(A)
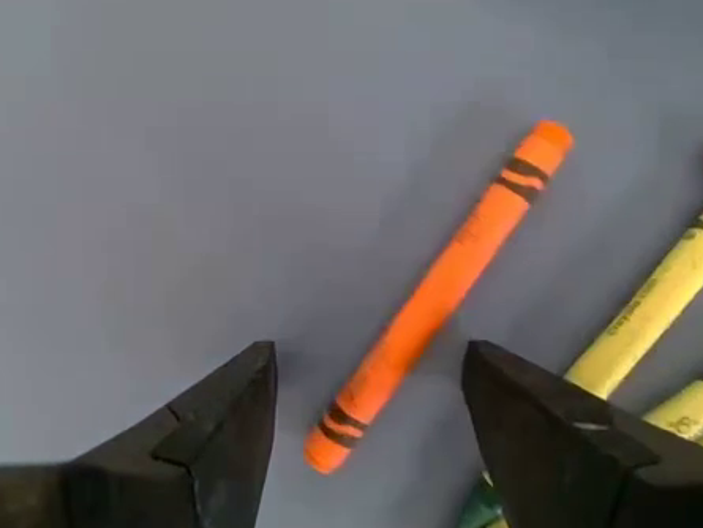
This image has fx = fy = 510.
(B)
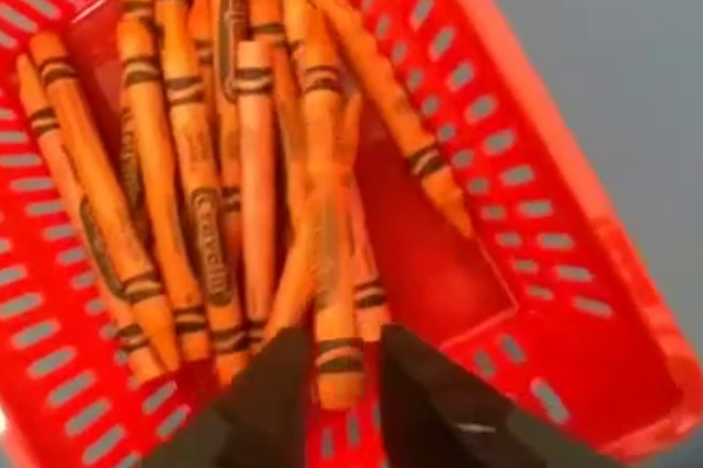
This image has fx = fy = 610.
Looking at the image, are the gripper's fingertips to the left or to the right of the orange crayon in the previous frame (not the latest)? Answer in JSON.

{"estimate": "left"}

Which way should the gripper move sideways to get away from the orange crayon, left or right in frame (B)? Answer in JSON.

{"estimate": "right"}

